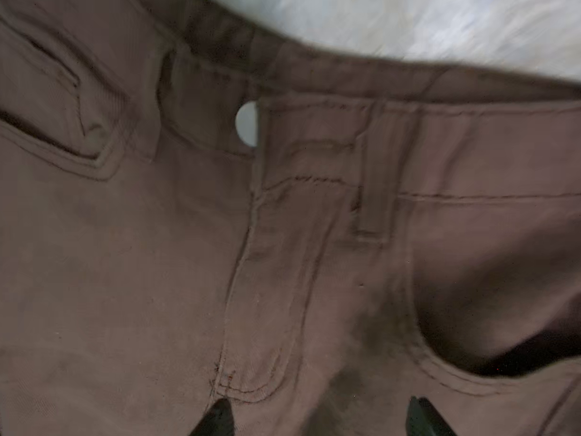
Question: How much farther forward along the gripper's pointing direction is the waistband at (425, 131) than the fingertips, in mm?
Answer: 73

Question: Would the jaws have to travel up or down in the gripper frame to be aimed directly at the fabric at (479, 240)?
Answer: up

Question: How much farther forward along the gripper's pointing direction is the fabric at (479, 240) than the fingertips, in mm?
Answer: 59

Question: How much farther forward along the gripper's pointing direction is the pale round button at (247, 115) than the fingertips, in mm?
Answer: 95

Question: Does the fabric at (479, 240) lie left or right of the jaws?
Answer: right

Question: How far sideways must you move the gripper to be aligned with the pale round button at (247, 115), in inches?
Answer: left 1.2

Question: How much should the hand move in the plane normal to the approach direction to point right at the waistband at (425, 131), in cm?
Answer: right 4.5, then up 6.3

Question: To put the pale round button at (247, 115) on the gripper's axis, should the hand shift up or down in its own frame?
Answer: up

